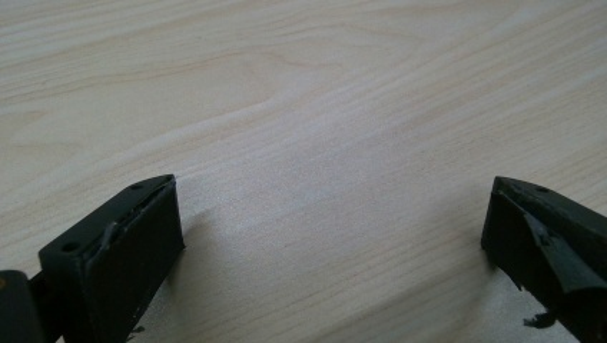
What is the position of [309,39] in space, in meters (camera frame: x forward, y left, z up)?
(0.137, -0.003, 0.059)

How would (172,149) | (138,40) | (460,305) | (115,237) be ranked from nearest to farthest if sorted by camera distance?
(115,237) < (460,305) < (172,149) < (138,40)

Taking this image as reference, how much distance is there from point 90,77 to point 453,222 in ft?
0.495

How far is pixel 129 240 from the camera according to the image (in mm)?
65

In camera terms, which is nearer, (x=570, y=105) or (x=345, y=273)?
(x=345, y=273)

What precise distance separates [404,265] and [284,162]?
0.172 feet

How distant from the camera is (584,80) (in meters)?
0.128

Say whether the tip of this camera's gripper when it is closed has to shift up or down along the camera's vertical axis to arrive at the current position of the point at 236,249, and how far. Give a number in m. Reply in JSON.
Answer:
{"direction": "down", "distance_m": 0.017}

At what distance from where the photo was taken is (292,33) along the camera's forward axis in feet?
0.455

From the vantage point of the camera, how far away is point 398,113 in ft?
0.395

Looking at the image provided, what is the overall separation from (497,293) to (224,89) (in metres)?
0.119

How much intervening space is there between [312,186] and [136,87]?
0.083 m

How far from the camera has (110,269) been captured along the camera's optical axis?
60 mm

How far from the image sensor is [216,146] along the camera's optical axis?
0.114 metres

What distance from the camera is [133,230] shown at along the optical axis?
0.067m

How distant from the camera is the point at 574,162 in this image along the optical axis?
11.1cm

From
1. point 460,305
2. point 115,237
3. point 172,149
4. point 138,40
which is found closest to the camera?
point 115,237

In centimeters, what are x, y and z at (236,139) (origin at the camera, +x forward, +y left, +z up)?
(11.5, 2.5, 1.2)

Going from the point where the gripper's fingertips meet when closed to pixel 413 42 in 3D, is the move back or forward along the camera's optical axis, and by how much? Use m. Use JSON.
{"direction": "forward", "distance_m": 0.023}

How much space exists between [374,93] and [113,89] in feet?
0.346

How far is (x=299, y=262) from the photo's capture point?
0.317 ft

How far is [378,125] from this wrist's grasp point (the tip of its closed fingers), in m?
0.032

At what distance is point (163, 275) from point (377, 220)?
0.213 feet

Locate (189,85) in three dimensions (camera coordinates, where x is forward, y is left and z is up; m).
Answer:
(0.126, 0.047, 0.035)

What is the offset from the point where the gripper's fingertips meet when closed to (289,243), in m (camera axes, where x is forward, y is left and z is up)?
(-0.015, 0.014, -0.015)

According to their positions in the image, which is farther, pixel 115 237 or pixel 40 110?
pixel 40 110
